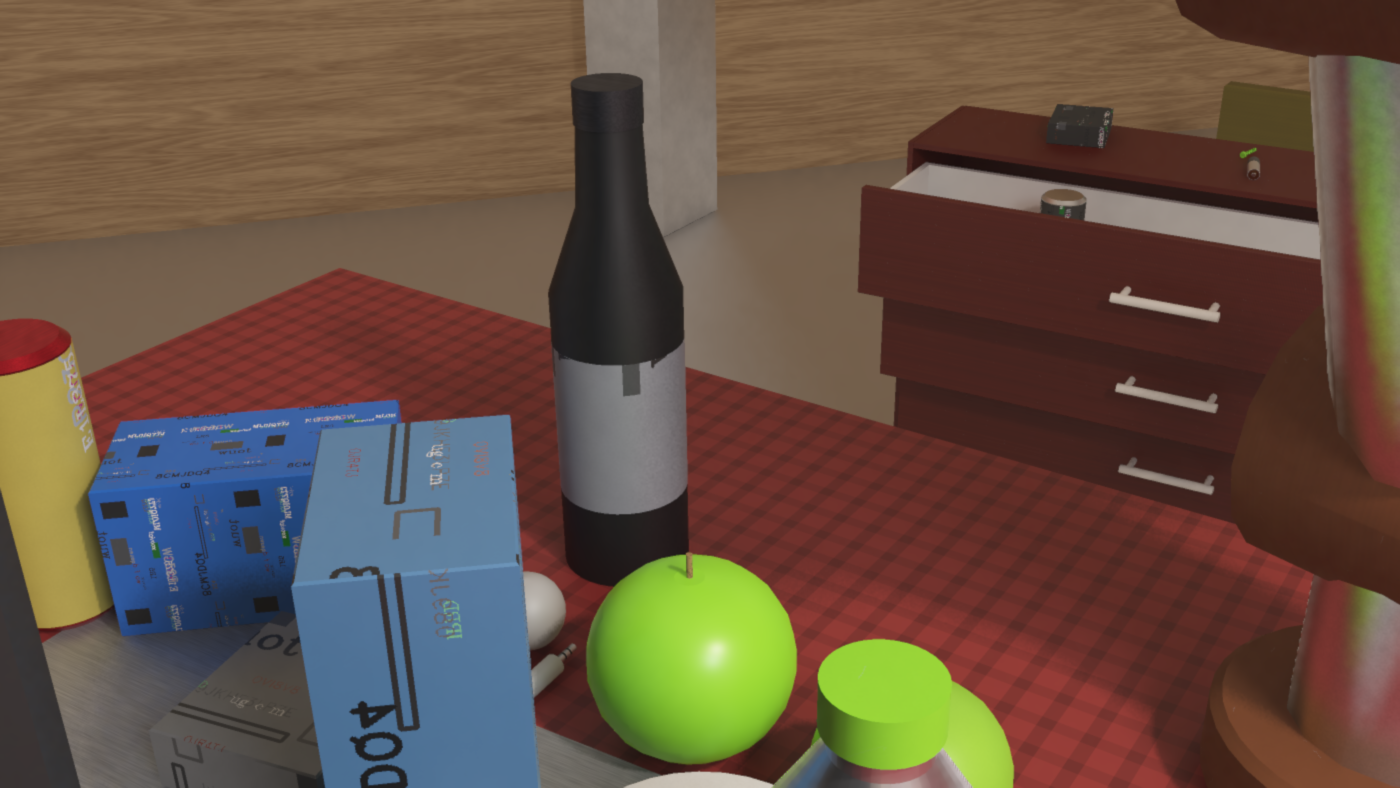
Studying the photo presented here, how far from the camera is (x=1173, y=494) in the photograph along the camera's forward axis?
1894 millimetres

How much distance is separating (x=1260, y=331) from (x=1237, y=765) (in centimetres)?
116.2

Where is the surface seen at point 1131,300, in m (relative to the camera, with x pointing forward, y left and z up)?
(1.614, -0.478, 0.104)

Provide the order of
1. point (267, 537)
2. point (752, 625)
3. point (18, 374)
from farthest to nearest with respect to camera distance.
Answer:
point (267, 537) > point (18, 374) > point (752, 625)

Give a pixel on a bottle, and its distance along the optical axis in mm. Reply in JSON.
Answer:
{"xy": [617, 350], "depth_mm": 626}

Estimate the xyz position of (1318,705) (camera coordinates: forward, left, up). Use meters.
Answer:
(0.518, -0.220, -0.111)

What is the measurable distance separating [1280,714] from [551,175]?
3.61 metres

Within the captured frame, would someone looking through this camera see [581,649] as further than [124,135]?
No

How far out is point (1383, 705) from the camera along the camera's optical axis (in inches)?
19.53

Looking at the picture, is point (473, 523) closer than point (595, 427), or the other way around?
point (473, 523)

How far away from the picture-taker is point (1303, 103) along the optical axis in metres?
3.32

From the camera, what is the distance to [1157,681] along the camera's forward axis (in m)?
0.61

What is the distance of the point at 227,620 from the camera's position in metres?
0.66

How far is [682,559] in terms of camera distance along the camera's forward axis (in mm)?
567

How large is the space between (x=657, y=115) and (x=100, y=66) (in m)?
1.38

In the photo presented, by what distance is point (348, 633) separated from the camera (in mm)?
409

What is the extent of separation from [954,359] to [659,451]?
4.230 feet

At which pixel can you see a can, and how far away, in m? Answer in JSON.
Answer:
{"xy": [50, 474], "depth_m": 0.621}

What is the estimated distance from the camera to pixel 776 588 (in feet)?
2.23
